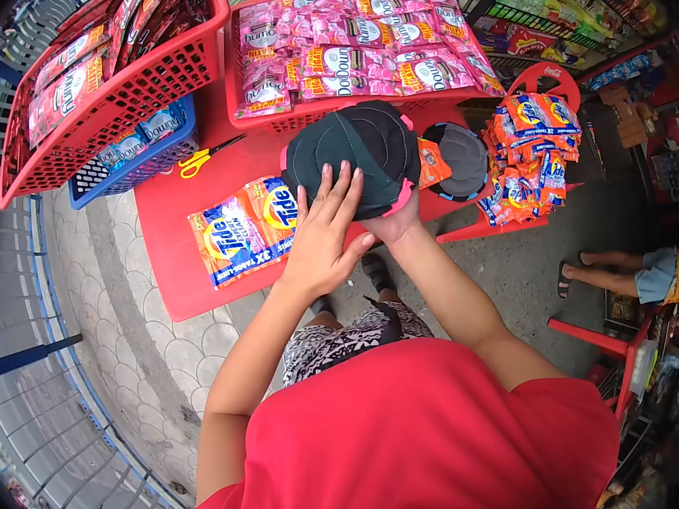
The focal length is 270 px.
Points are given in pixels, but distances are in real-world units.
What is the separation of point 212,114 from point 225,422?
0.567 meters

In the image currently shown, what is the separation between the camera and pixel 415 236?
0.999 ft

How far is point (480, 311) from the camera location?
29.3 cm

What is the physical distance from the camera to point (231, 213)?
458 mm

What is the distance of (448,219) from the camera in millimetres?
1257

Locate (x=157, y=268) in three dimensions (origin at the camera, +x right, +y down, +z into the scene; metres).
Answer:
(-0.369, 0.030, 0.456)

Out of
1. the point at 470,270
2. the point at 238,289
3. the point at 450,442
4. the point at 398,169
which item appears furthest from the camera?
the point at 470,270

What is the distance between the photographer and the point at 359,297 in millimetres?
1226

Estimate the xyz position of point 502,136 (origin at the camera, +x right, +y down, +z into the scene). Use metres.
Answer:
(0.488, -0.356, 0.647)

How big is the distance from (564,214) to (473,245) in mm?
831

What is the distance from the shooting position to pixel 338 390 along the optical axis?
18.5cm

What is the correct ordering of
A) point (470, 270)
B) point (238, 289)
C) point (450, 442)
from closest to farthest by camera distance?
point (450, 442)
point (238, 289)
point (470, 270)

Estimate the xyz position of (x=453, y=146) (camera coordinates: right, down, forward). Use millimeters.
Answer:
(237, -227, 496)

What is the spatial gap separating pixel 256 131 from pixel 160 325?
3.881 feet

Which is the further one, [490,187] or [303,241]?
[490,187]

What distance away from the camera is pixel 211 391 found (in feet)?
0.862

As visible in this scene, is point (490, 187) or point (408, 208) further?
point (490, 187)

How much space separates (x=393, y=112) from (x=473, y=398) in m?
0.319

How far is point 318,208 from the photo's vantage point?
11.48 inches

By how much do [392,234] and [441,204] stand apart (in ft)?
0.866

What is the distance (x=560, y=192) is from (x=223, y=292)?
3.121 ft

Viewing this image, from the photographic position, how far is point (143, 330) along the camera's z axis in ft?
3.748
